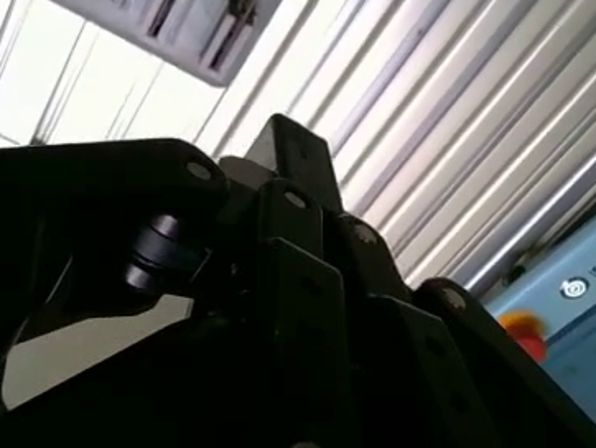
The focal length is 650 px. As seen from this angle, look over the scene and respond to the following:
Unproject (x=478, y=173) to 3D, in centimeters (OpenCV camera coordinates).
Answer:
(11.2, -3.2, 41.2)

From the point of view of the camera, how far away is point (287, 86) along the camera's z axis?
0.374 m

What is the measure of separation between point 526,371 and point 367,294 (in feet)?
0.089

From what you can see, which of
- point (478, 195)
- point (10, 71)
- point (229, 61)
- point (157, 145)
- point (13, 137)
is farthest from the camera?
point (478, 195)

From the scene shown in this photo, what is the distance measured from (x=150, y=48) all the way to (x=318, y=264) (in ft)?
0.938

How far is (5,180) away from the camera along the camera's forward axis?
0.085 m

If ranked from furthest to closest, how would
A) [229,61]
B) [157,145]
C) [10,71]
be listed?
1. [10,71]
2. [229,61]
3. [157,145]

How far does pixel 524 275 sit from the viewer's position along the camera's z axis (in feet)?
1.387

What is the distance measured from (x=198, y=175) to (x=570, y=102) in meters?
0.333

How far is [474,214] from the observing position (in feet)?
1.410

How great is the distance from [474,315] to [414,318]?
0.081 ft

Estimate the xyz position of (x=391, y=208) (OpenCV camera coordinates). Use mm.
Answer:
(60, -11, 427)

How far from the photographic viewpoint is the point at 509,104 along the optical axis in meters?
0.385

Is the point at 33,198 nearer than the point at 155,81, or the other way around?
the point at 33,198

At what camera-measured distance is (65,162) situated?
0.095 metres

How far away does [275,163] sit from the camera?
138 millimetres

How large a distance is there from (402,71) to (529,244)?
15.6 centimetres

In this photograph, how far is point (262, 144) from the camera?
0.151 metres

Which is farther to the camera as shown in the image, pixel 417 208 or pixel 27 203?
pixel 417 208

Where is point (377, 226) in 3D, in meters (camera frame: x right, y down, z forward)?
(0.052, 0.001, 0.434)

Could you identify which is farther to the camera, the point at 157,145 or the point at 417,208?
the point at 417,208

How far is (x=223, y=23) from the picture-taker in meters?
0.326
